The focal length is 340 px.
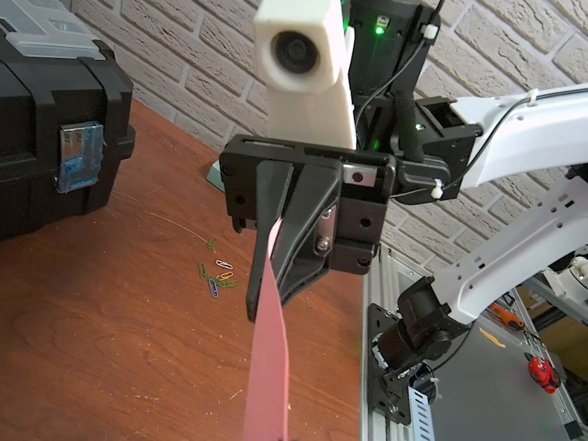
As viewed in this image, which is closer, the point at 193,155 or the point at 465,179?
the point at 465,179

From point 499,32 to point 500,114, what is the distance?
13.88 inches

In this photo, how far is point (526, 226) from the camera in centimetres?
40.4

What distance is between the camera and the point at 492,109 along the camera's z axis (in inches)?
12.43

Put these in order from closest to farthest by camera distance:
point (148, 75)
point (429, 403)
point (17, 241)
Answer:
1. point (17, 241)
2. point (429, 403)
3. point (148, 75)

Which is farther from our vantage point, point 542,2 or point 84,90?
point 542,2

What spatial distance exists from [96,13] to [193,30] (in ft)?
0.609

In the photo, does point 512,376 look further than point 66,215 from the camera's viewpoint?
Yes

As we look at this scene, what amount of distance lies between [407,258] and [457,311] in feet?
1.196

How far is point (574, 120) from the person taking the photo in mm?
309

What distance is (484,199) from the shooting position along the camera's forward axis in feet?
2.308

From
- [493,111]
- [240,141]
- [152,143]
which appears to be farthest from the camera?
[152,143]

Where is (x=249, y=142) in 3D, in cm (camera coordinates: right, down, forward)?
(-2.7, -4.3, 21.1)

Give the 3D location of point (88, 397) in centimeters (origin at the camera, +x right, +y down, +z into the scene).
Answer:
(-19.2, 15.5, 29.9)

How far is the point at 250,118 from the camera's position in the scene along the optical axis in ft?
2.309

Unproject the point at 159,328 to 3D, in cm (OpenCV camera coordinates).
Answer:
(-15.6, 11.8, 38.1)

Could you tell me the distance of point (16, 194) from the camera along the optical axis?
32.8 cm

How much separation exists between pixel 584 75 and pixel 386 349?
0.516m

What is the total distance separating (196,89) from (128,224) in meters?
0.339

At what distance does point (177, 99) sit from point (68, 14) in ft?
1.090

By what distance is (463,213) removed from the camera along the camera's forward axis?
0.726 meters

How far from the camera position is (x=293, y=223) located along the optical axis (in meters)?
0.170

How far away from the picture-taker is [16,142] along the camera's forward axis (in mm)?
302
